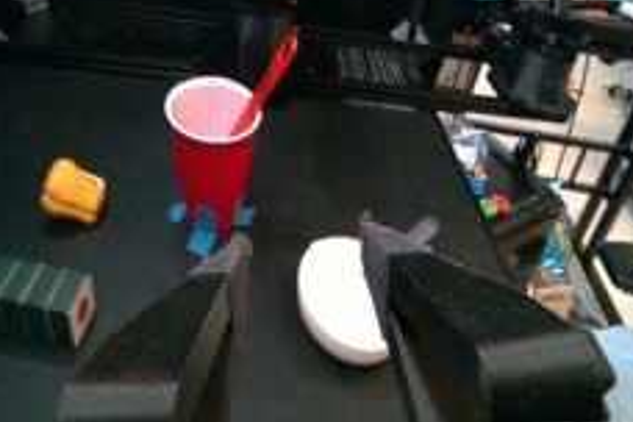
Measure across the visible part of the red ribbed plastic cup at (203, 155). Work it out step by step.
Actual size ~ 7.3 cm
Edges: (177, 161), (253, 146)
Size in pixels = sqrt((253 - 177)**2 + (161 - 146)**2) = 77 px
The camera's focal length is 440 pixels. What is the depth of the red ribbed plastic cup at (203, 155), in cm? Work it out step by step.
Distance = focal length * actual size / size in pixels = 440 * 7.3 / 77 = 41.7 cm
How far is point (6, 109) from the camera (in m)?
0.547
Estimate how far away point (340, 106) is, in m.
0.657
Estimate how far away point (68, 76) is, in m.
0.613
